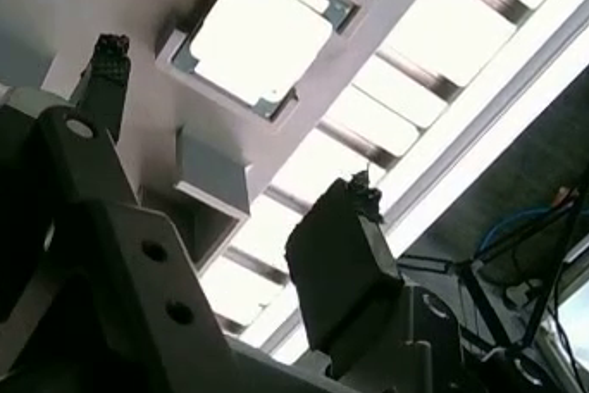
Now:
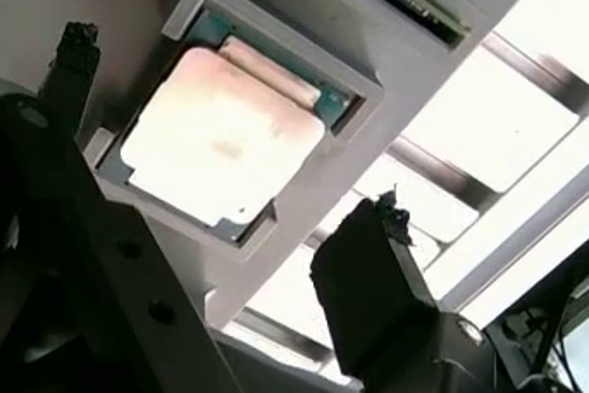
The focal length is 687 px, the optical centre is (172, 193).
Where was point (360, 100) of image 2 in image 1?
[357, 8]
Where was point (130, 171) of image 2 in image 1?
[195, 62]
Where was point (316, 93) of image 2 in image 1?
[325, 3]
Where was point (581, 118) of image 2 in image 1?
[517, 27]
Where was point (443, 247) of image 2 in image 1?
[421, 132]
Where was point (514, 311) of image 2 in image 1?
[512, 280]
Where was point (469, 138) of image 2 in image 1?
[437, 43]
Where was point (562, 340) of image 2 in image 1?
[557, 305]
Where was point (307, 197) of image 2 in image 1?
[319, 85]
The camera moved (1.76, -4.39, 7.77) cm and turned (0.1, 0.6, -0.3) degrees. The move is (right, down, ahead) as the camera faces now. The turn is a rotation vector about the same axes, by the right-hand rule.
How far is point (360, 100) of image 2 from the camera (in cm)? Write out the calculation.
Same point in image 1: (357, 8)
Lens distortion: small
Corrected for the turn = (357, 8) rotated by (-0.1, -0.6, 0.3) degrees = (350, 11)
Disparity in y = 11 - 100 = -89 px
Pixels from centre = 11 - 193 = -182 px
Depth = (focal length * move down - pixels from centre * move ahead) / disparity = (687 * (-4.39) - (-182) * 7.77) / (-89) = (-3015.93 - (-1414.14)) / (-89) = -1601.79 / (-89) = 18.0 cm
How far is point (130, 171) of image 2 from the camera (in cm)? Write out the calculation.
Same point in image 1: (195, 62)
Lens distortion: small
Corrected for the turn = (195, 62) rotated by (-0.1, -0.6, 0.3) degrees = (188, 63)
Disparity in y = 63 - 171 = -108 px
Pixels from centre = 63 - 193 = -130 px
Depth = (focal length * move down - pixels from centre * move ahead) / disparity = (687 * (-4.39) - (-130) * 7.77) / (-108) = (-3015.93 - (-1010.1)) / (-108) = -2005.83 / (-108) = 18.6 cm
